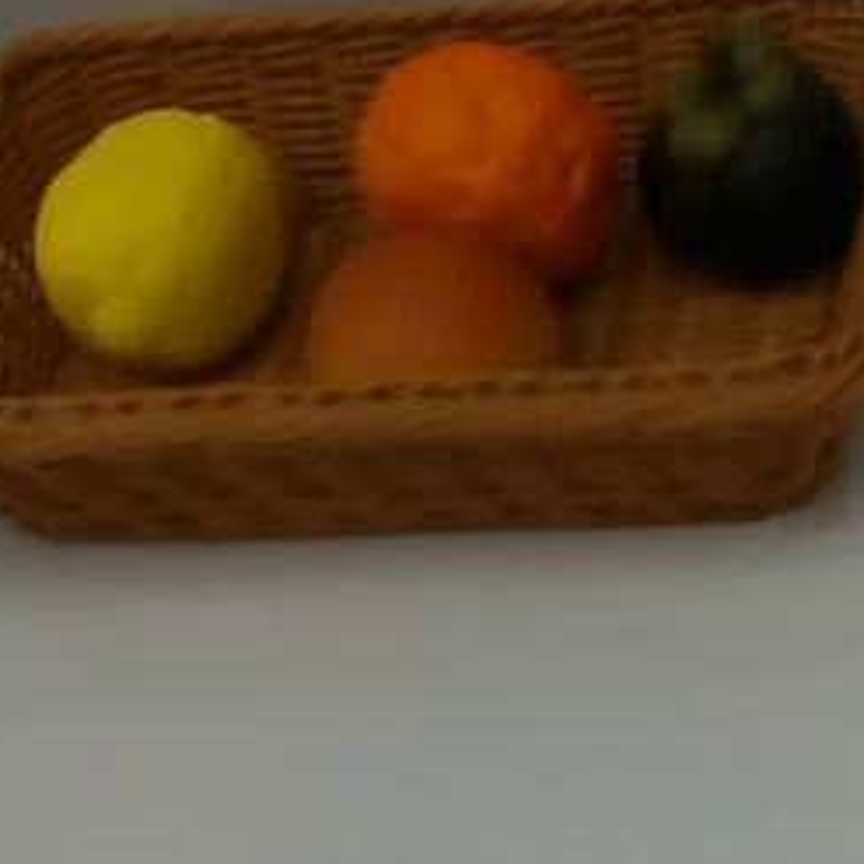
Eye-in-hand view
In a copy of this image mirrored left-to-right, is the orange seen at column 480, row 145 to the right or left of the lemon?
left
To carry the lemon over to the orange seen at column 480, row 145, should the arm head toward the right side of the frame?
yes
